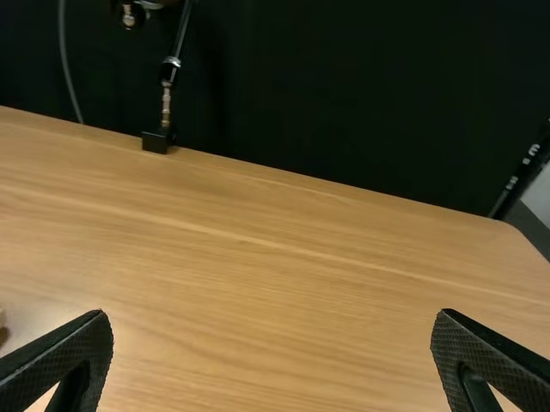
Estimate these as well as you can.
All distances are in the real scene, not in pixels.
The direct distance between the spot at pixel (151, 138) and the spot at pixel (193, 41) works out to 0.201 m.
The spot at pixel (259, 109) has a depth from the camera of 0.680 m.
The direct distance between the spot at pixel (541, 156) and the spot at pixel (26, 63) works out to 1.063 m.
